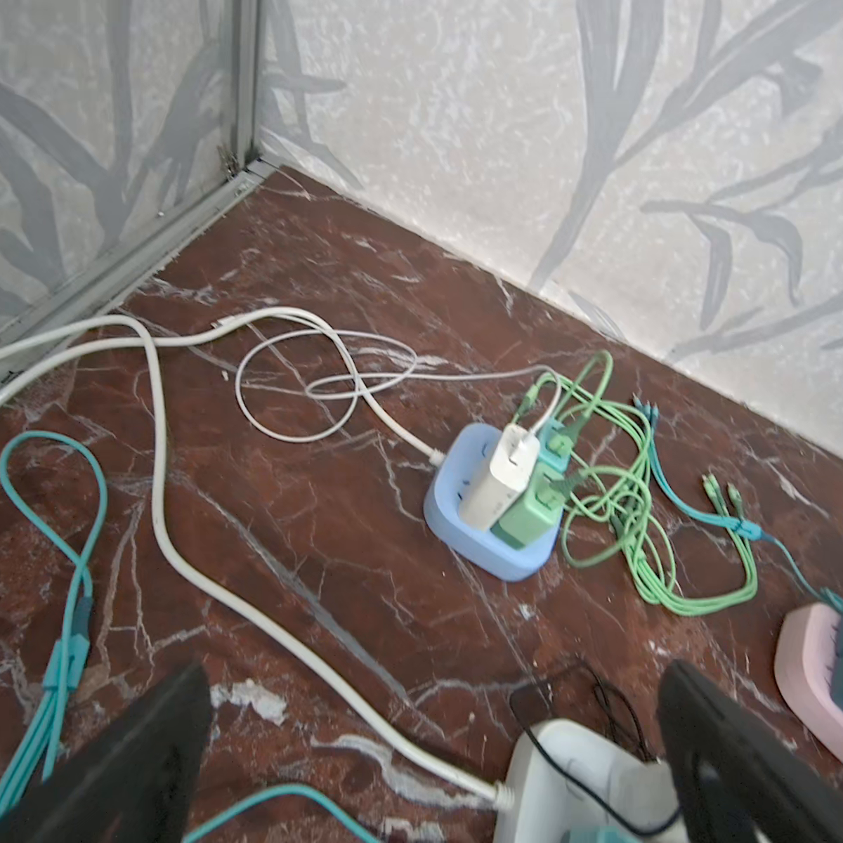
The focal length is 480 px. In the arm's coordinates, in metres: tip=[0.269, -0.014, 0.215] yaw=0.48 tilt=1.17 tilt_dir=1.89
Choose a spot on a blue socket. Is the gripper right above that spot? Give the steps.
Blue socket: at (491, 559)
Where the gripper would land: (288, 778)
Offset right in the image: about 0.117 m
Offset up in the image: about 0.118 m
Image right, in the arm's axes = (cos(yaw), sin(yaw)) = (cos(0.48), sin(0.48)) = (0.887, 0.462)
Image up, in the arm's axes = (-sin(yaw), cos(yaw)) = (-0.462, 0.887)
Move = offset right * image right + offset up * image up = 0.117 * (0.887, 0.462) + 0.118 * (-0.462, 0.887) = (0.049, 0.159) m
New position = tip + move = (0.269, -0.014) + (0.049, 0.159) = (0.318, 0.145) m
Length of the move = sqrt(0.049^2 + 0.159^2) = 0.166 m
Lined up (within 0.02 m)? 0.166 >= 0.02, so no
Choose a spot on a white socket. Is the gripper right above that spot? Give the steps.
White socket: at (572, 759)
Where the gripper would land: (288, 778)
Offset right in the image: about 0.153 m
Offset up in the image: about 0.007 m
Image right, in the arm's axes = (cos(yaw), sin(yaw)) = (cos(0.48), sin(0.48)) = (0.887, 0.462)
Image up, in the arm's axes = (-sin(yaw), cos(yaw)) = (-0.462, 0.887)
Move = offset right * image right + offset up * image up = 0.153 * (0.887, 0.462) + 0.007 * (-0.462, 0.887) = (0.132, 0.077) m
New position = tip + move = (0.269, -0.014) + (0.132, 0.077) = (0.401, 0.063) m
Length of the move = sqrt(0.132^2 + 0.077^2) = 0.153 m
Lined up (within 0.02 m)? 0.153 >= 0.02, so no
